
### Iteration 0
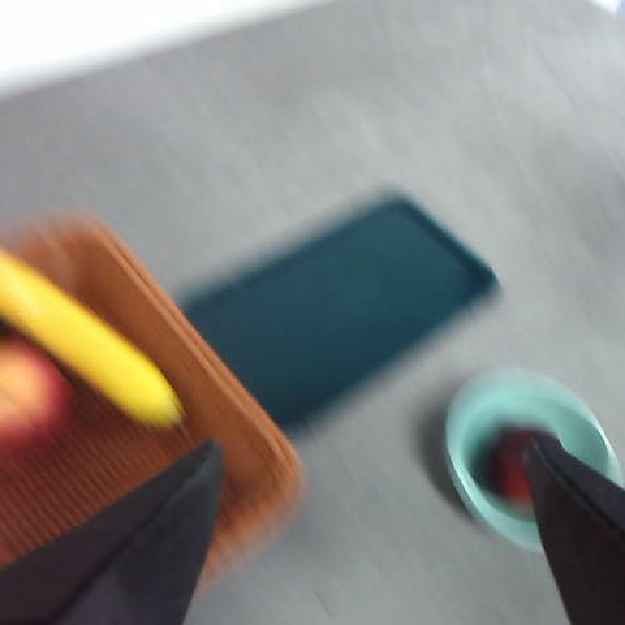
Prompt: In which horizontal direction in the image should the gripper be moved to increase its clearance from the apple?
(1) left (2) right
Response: (2) right

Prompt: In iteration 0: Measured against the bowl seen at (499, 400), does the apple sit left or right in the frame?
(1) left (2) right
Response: (1) left


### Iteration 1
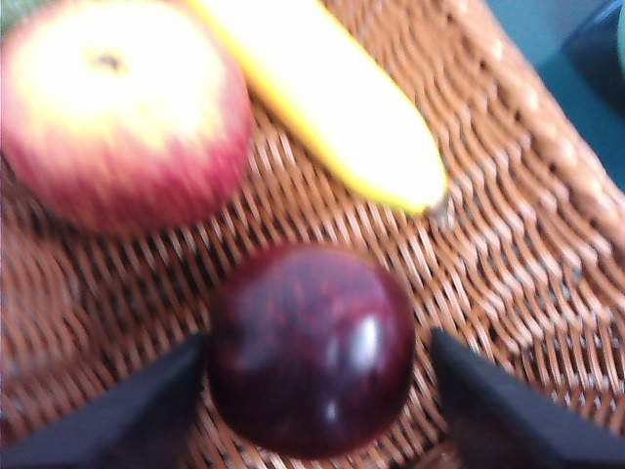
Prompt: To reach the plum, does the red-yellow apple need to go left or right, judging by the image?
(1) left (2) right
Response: (2) right

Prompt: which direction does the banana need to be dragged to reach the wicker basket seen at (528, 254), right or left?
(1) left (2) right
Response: (2) right

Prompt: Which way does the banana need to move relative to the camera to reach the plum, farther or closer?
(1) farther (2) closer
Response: (2) closer

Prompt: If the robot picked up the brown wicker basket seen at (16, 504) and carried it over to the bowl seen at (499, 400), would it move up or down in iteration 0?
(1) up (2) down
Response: (1) up

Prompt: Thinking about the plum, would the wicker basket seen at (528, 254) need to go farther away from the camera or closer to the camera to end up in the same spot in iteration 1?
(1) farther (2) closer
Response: (2) closer

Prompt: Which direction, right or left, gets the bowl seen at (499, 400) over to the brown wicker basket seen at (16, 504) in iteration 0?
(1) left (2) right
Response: (1) left

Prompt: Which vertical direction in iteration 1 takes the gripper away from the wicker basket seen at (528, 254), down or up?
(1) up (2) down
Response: (2) down

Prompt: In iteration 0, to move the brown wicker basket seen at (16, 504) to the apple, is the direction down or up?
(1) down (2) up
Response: (2) up

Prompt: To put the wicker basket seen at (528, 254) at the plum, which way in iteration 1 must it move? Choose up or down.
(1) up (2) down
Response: (2) down

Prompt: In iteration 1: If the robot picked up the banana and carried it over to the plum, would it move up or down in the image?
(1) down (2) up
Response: (1) down

